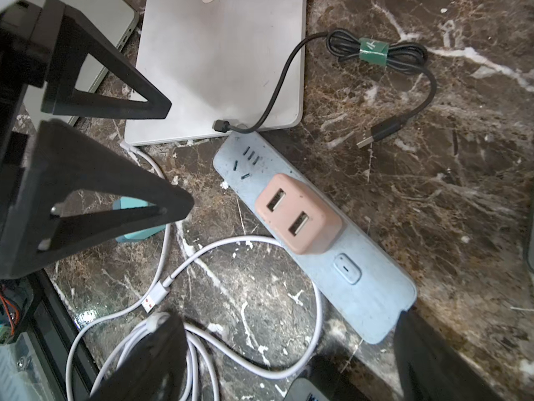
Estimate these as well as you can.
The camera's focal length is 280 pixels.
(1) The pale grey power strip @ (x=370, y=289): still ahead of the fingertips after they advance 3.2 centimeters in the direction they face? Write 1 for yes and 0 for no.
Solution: 1
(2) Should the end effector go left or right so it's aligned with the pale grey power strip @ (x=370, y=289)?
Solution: Right.
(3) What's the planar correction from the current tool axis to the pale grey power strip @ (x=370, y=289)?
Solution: Right by 4.6 centimeters, down by 4.8 centimeters.
